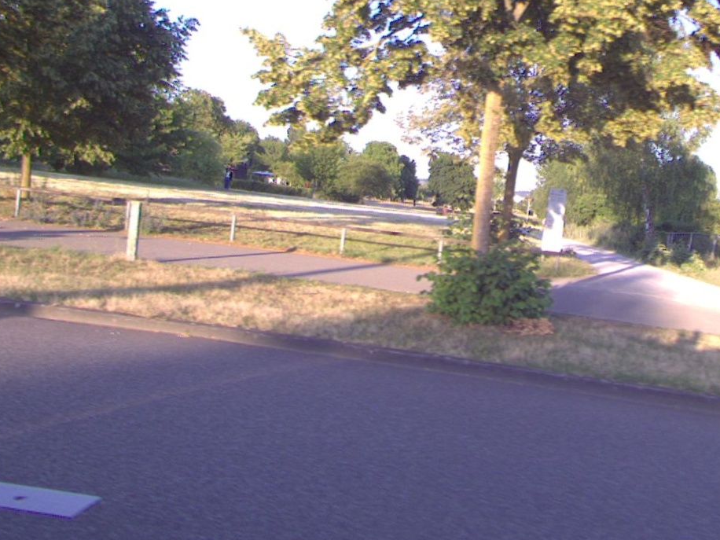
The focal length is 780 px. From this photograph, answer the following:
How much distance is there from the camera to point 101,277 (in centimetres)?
1148

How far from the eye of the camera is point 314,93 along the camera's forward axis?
32.5ft

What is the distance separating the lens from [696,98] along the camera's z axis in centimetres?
964

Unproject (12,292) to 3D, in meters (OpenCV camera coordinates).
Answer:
(-3.68, 0.22, 8.98)

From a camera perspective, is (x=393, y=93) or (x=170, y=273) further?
(x=170, y=273)

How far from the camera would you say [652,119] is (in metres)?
10.7

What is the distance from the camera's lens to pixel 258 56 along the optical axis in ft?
34.0

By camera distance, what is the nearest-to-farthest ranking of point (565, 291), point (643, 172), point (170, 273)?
1. point (170, 273)
2. point (565, 291)
3. point (643, 172)

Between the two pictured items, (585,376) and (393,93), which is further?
(393,93)

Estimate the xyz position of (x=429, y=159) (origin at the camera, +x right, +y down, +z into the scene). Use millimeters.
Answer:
(1775, -2674, 19388)

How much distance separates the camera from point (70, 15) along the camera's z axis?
1275 centimetres

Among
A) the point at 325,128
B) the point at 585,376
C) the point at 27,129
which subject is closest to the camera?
the point at 585,376

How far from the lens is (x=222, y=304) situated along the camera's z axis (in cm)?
968

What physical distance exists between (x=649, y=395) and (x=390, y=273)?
836 cm

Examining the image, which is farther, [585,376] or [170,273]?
[170,273]

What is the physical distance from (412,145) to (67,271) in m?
10.1

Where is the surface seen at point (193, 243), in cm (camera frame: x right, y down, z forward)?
(-340, -55, 1680)

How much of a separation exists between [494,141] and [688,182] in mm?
29406

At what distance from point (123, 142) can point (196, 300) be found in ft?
36.5

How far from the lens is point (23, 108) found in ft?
58.0

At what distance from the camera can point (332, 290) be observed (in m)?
12.2

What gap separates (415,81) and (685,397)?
5.79 m

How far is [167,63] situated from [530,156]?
29.3 ft
